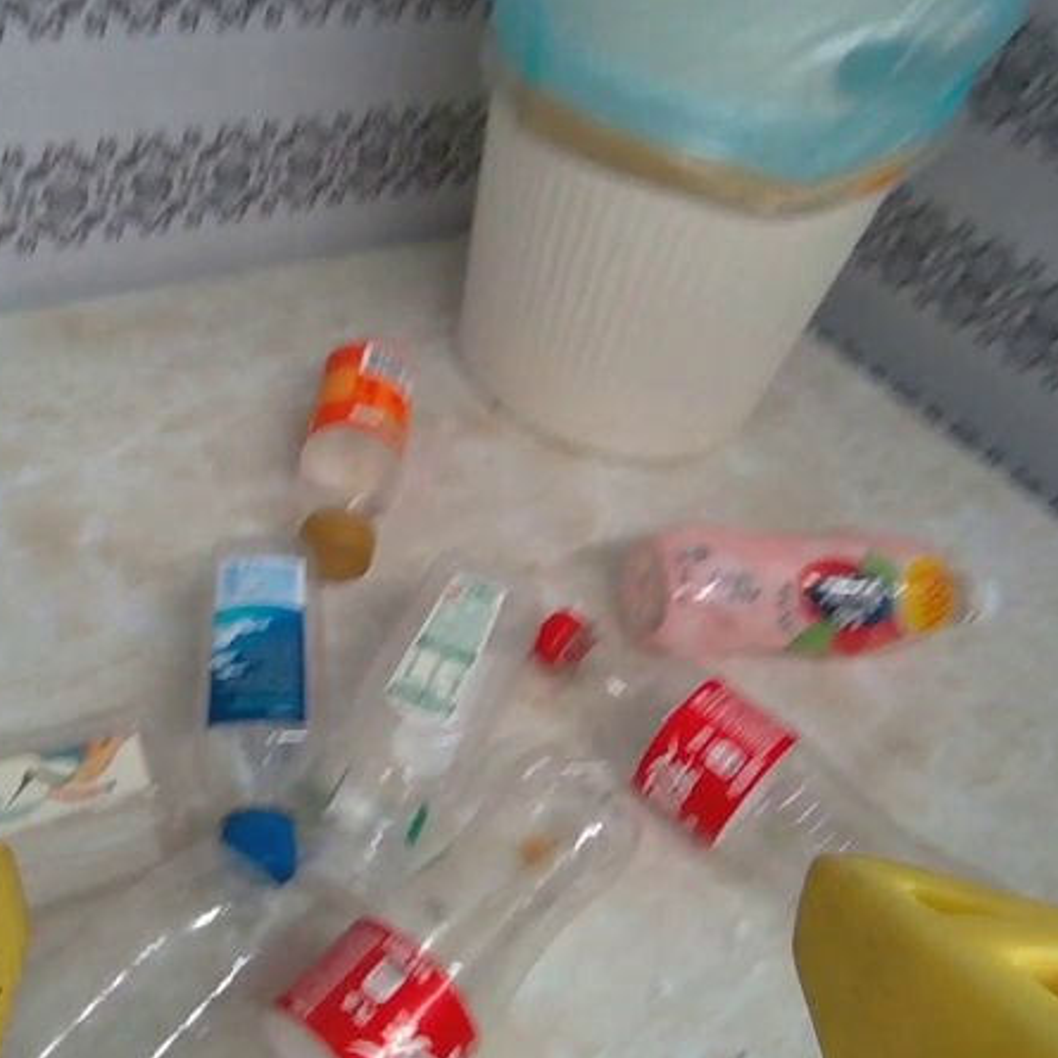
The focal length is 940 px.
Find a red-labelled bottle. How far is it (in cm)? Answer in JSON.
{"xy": [374, 1014], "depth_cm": 30.1}
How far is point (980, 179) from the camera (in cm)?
69.2
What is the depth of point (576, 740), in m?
0.460
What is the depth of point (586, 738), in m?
0.462
